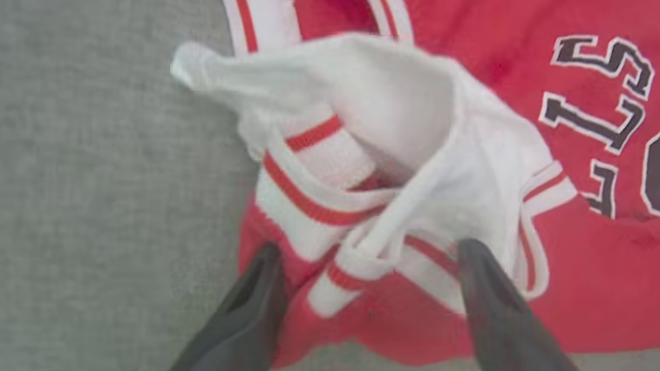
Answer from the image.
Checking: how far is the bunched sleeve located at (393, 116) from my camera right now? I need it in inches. By my estimate, the bunched sleeve located at (393, 116) is 4.5 inches from the camera.
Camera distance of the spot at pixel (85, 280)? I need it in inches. The z-distance from the camera to the spot at pixel (85, 280) is 5.3 inches.
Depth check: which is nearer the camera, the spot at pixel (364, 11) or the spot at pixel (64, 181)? Comparing the spot at pixel (364, 11) and the spot at pixel (64, 181), the smaller distance from the camera belongs to the spot at pixel (64, 181).
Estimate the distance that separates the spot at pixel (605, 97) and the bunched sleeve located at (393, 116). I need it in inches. The actual distance between the spot at pixel (605, 97) and the bunched sleeve located at (393, 116) is close to 5.3 inches.
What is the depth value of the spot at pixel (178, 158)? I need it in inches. The distance from the camera to the spot at pixel (178, 158) is 5.7 inches.
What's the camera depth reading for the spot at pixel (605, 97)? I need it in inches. In camera coordinates, the spot at pixel (605, 97) has a depth of 7.3 inches.
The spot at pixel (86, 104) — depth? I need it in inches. Looking through the camera, the spot at pixel (86, 104) is about 5.5 inches away.
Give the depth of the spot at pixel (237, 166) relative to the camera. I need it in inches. Looking through the camera, the spot at pixel (237, 166) is about 5.9 inches away.
